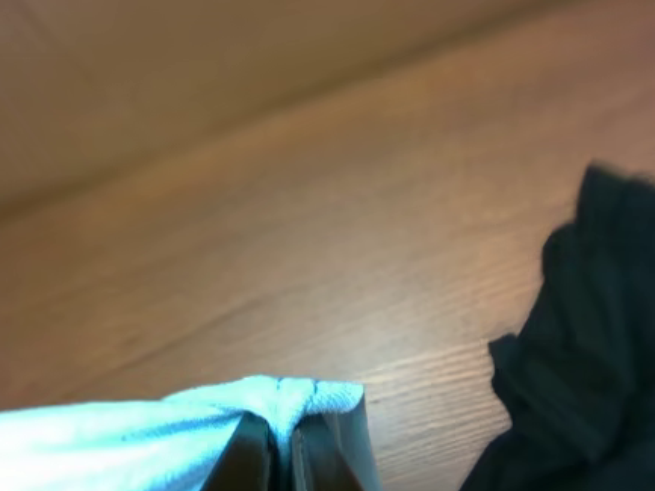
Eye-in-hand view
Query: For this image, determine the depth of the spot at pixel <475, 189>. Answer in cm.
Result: 57.9
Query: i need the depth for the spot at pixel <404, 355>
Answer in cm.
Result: 52.0
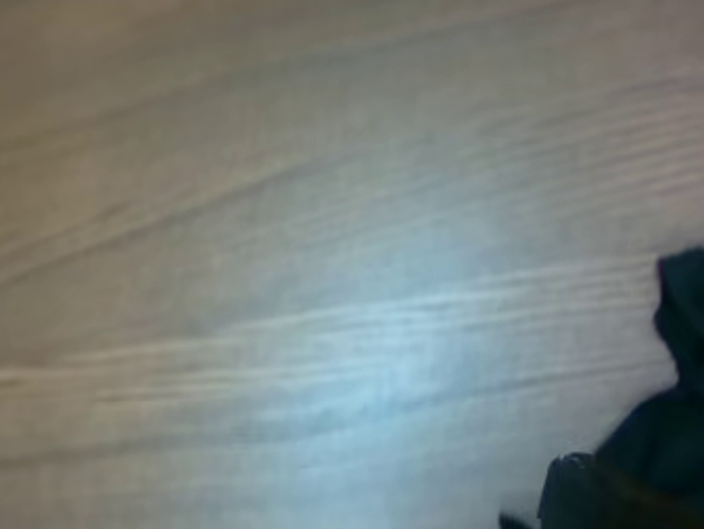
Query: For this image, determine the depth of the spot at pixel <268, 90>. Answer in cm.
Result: 56.3
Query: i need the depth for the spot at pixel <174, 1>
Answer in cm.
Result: 59.6
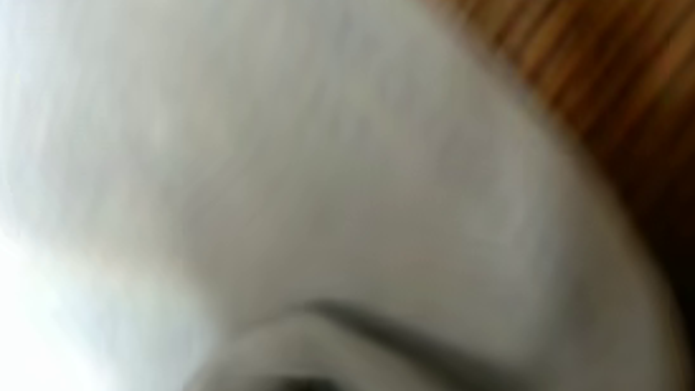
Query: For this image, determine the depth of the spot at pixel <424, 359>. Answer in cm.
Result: 9.3
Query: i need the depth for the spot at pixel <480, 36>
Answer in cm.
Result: 8.3
